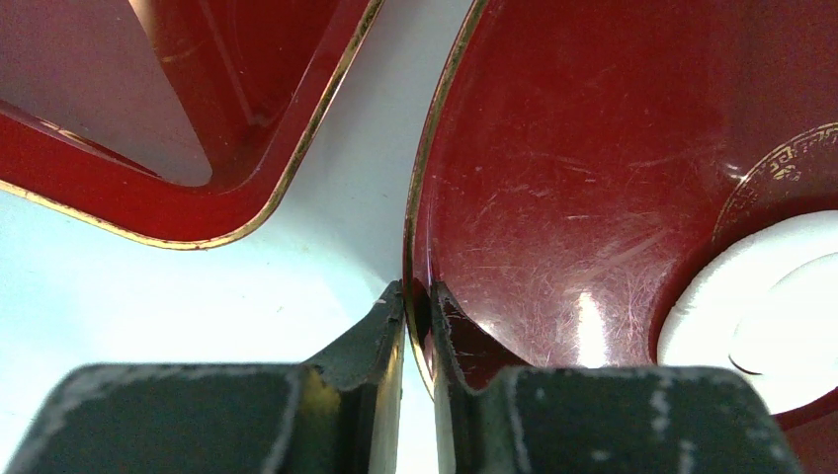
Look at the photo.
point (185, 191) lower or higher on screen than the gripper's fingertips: higher
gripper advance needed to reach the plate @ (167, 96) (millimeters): 21
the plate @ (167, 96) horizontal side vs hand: left
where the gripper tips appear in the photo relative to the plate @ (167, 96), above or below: below
